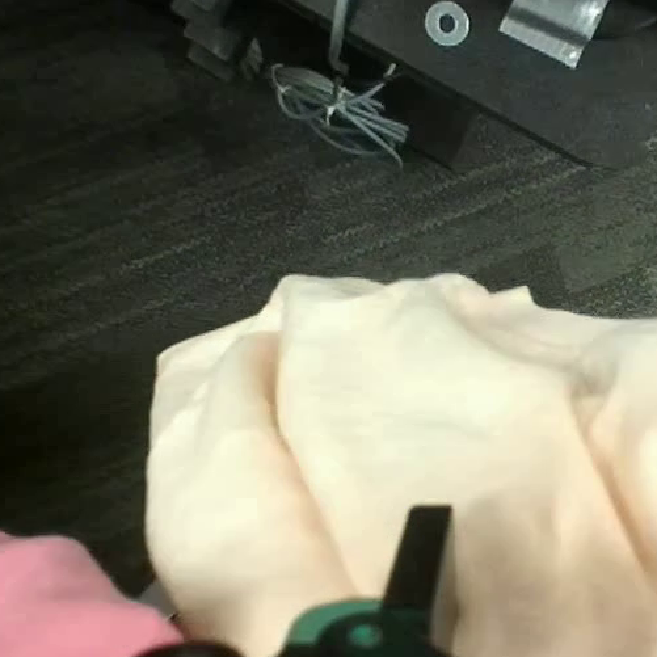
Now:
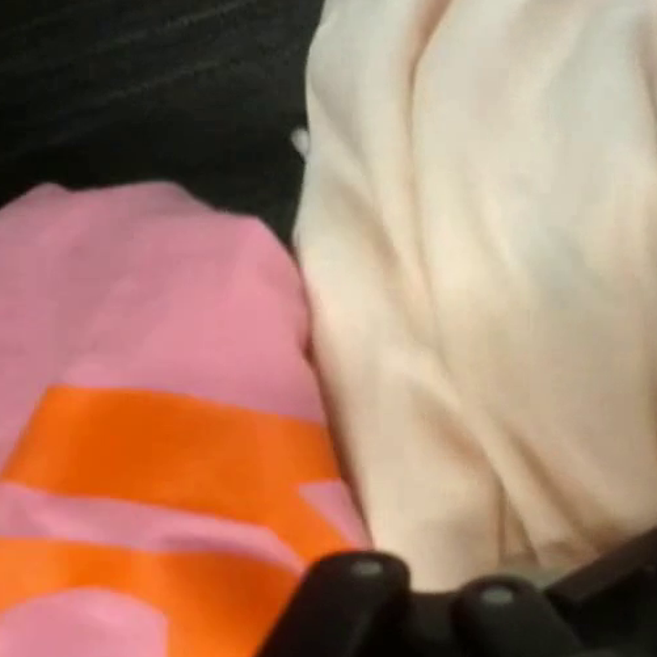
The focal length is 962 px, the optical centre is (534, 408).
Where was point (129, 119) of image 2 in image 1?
[82, 358]
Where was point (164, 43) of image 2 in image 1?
[119, 285]
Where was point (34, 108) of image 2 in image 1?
out of view
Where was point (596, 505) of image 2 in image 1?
out of view
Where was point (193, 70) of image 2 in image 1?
[147, 307]
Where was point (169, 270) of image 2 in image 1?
out of view
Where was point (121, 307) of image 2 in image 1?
out of view
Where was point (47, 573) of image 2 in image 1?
out of view
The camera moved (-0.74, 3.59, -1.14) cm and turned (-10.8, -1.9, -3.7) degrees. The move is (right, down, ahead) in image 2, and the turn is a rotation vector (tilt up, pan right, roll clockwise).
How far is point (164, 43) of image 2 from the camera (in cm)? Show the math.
Same point in image 1: (119, 285)
Lens distortion: small
Without the rotation = (119, 285) rotated by (10.8, 1.9, 3.7) degrees = (153, 70)
Disparity in y = 70 - 43 = 27 px
Pixels from centre = 70 - 408 = -338 px
Depth = (focal length * move down - pixels from centre * move ahead) / disparity = (962 * 3.59 - (-338) * (-1.14)) / 27 = (3453.58 - 385.32) / 27 = 3068.26 / 27 = 113.6 cm
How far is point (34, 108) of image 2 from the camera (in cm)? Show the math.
Same point in image 1: out of view, so can't triangulate
Depth ~ 112.1 cm
